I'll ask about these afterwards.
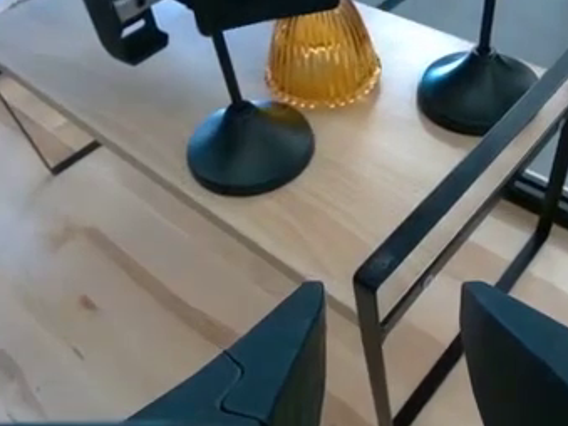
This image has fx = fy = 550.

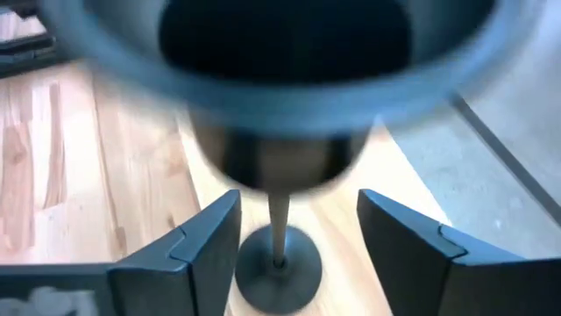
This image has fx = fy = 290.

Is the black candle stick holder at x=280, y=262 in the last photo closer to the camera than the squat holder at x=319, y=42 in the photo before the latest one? yes
